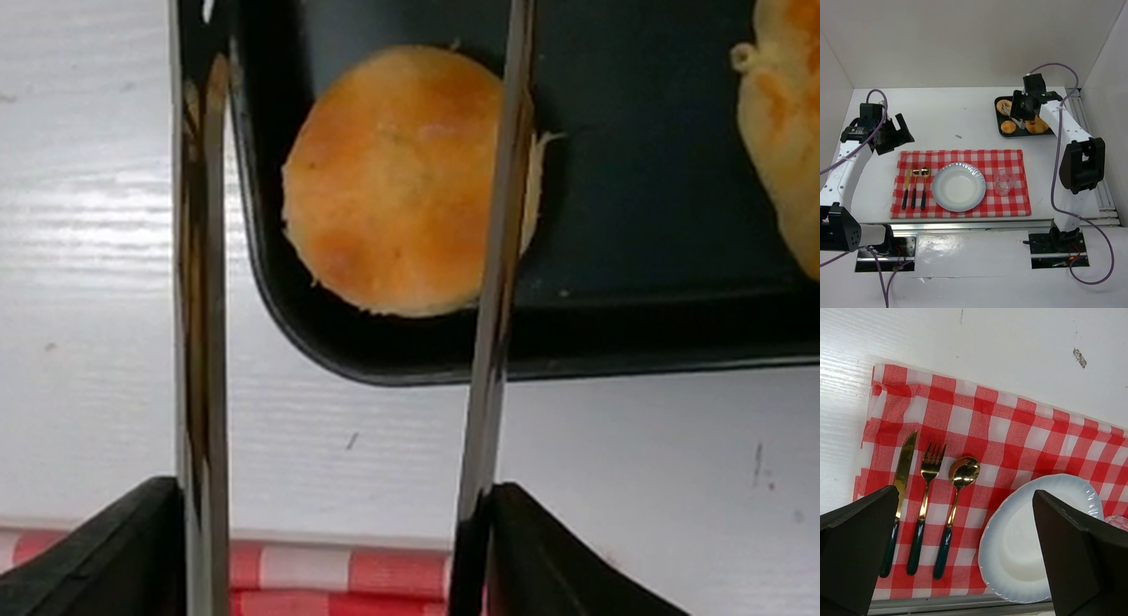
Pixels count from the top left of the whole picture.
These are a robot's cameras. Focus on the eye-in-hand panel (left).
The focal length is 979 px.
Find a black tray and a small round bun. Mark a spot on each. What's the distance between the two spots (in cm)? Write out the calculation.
Black tray: pixel (672, 296), depth ~ 26.5 cm
Small round bun: pixel (404, 179), depth ~ 23.7 cm
Difference in the image plane ~ 7.8 cm
Depth difference = 26.5 - 23.7 = 2.8 cm
Straight-line distance = sqrt(difference in the image plane**2 + depth difference**2) = sqrt(7.8**2 + 2.8**2) = 8.3 cm
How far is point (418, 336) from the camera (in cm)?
27.4
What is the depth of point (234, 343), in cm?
29.9
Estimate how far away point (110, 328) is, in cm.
30.8
